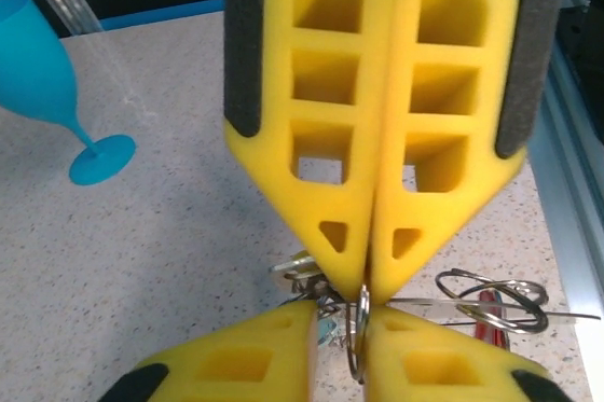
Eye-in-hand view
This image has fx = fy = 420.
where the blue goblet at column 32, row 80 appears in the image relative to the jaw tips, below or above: above
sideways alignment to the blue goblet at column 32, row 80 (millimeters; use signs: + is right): -260
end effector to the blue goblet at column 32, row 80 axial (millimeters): 275
